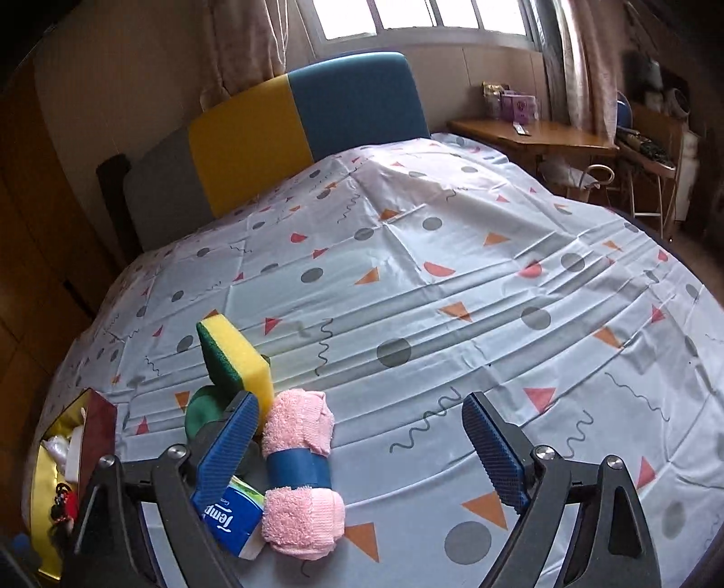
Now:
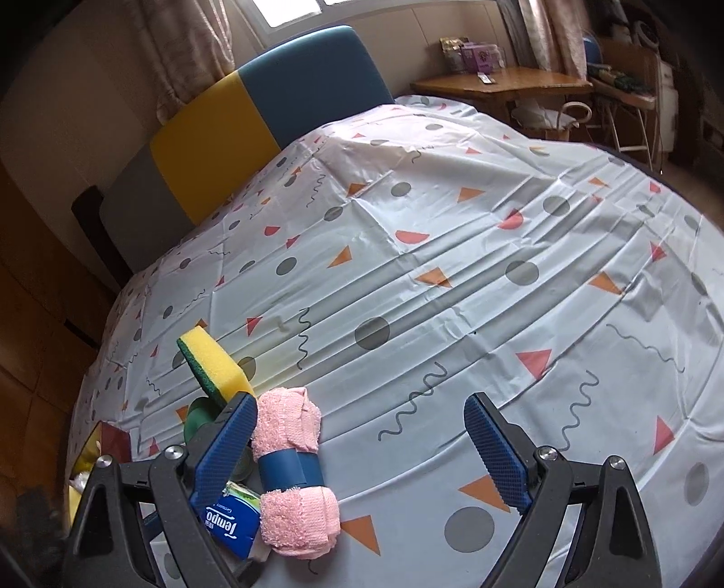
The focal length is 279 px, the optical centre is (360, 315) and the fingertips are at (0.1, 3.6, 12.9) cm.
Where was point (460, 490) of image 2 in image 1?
[463, 505]
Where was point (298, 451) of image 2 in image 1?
[312, 451]
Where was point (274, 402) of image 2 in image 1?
[294, 401]
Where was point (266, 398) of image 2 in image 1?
[286, 396]
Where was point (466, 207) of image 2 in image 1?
[491, 251]
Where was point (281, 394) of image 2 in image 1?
[301, 395]
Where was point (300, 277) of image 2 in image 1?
[325, 288]
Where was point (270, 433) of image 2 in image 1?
[287, 430]
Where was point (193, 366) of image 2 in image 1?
[215, 352]
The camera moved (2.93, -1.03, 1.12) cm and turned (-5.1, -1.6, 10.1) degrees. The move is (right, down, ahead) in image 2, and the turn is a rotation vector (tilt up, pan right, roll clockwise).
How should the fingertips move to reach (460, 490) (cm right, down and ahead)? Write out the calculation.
Same point in image 1: (463, 505)
Lens distortion: too large to triangulate
Estimated depth ≈ 13.8 cm
Right of the camera ≈ 6.1 cm
Down from the camera ≈ 10.7 cm
Offset = (right, down, depth) − fingertips = (6.1, 10.7, 13.8) − (0.1, 3.6, 12.9) = (6.0, 7.1, 0.9) cm
Is that point where the fingertips would close? no
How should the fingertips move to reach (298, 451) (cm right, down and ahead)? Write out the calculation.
Same point in image 1: (312, 451)
Lens distortion: too large to triangulate
Estimated depth ≈ 16.9 cm
Right of the camera ≈ -4.2 cm
Down from the camera ≈ 9.2 cm
Offset = (right, down, depth) − fingertips = (-4.2, 9.2, 16.9) − (0.1, 3.6, 12.9) = (-4.3, 5.6, 4.0) cm
Is that point where the fingertips would close? no
